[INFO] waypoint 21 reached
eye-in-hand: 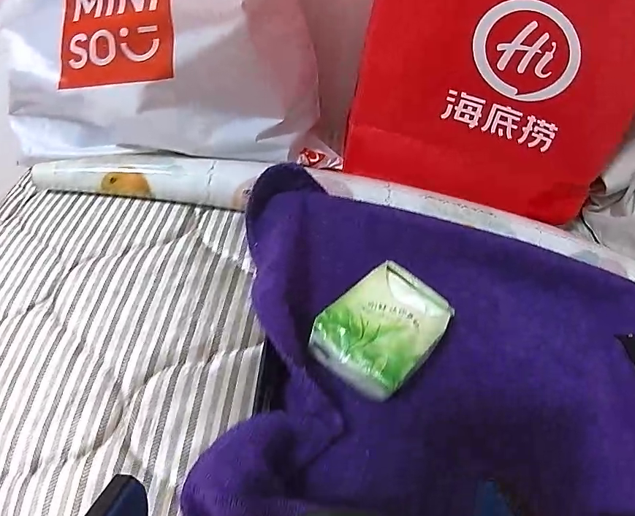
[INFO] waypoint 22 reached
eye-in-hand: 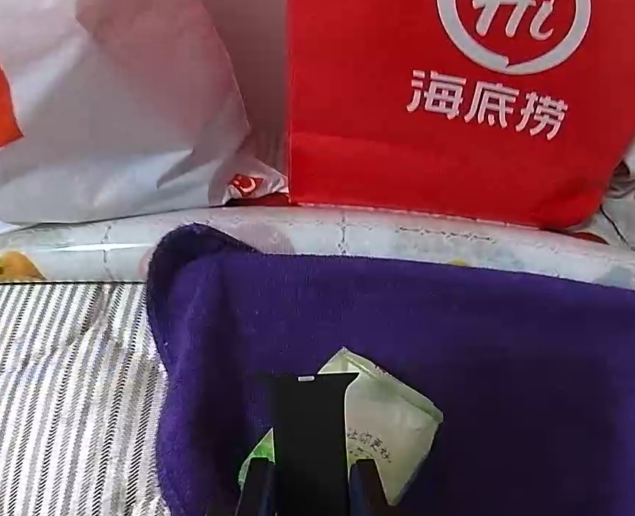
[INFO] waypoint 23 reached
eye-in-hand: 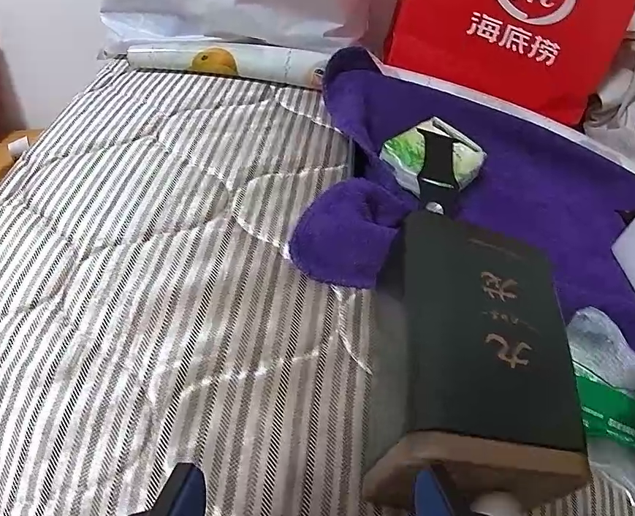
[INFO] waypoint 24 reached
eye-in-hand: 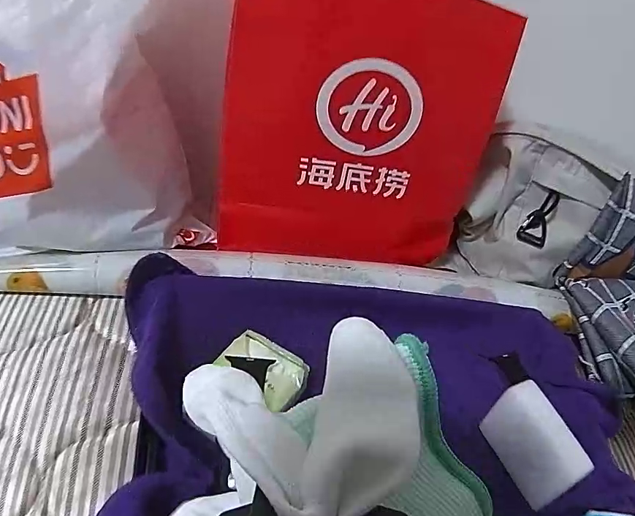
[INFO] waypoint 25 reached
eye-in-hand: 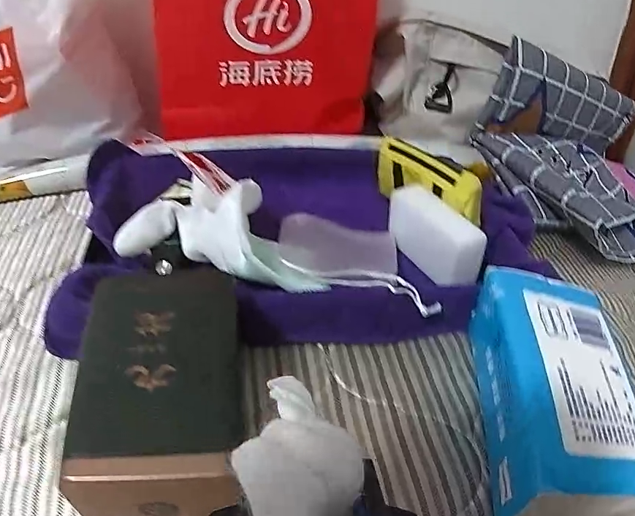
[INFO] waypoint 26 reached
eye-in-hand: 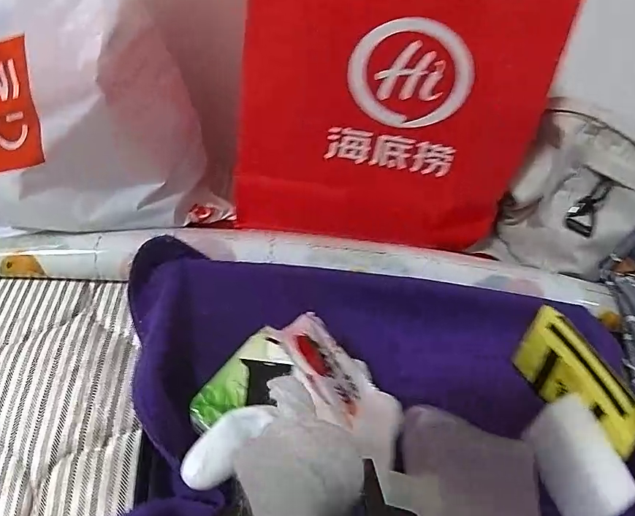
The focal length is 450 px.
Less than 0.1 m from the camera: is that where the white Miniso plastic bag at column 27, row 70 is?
no
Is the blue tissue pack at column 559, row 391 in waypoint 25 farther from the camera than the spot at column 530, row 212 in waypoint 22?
no
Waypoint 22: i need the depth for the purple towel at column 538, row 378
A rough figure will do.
0.21 m
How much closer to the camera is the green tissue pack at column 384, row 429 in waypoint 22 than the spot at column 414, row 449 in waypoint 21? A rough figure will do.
0.05 m
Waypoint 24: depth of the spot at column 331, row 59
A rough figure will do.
0.32 m
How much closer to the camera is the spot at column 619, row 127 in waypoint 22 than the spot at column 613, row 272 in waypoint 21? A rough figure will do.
0.08 m
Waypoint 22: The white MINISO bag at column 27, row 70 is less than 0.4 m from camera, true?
yes
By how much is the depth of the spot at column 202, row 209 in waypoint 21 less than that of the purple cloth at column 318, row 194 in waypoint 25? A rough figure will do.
0.09 m
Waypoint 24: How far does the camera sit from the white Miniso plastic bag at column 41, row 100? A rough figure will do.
0.25 m
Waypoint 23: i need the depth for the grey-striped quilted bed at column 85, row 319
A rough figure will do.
0.21 m
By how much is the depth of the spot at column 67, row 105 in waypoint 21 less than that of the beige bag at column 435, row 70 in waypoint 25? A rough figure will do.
0.22 m
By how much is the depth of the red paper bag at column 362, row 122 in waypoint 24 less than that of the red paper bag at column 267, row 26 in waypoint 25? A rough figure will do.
0.06 m
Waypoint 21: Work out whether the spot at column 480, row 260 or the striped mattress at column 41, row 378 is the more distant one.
the spot at column 480, row 260
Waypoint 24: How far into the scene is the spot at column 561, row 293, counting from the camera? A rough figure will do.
0.43 m
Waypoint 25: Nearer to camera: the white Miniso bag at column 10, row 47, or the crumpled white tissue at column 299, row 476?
the crumpled white tissue
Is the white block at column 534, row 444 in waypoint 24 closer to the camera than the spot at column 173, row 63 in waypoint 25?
yes
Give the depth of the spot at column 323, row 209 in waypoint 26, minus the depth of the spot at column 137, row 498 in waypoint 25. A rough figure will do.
0.22 m
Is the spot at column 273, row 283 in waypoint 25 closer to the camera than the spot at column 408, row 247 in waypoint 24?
yes
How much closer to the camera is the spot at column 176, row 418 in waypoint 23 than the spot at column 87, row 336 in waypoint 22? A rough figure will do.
0.04 m
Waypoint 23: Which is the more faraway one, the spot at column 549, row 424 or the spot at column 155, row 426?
the spot at column 155, row 426
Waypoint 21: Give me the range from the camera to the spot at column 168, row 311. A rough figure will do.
0.26 m
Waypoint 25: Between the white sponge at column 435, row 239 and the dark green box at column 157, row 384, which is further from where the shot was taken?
the white sponge
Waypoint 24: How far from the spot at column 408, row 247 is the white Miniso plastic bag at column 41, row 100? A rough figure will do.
0.35 m
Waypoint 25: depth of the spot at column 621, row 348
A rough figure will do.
0.32 m
